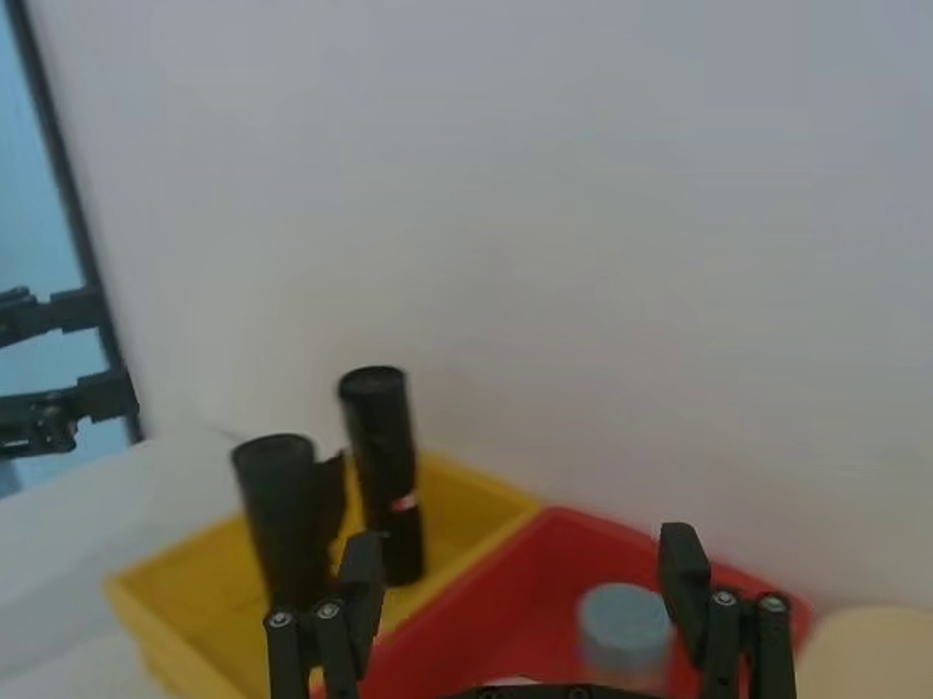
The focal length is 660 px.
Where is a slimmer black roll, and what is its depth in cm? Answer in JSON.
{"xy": [375, 462], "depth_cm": 44.4}
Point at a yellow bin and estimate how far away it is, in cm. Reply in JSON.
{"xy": [179, 592], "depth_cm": 44.1}
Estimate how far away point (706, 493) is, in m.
0.410
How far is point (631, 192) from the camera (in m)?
0.373
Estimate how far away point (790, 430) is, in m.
0.363
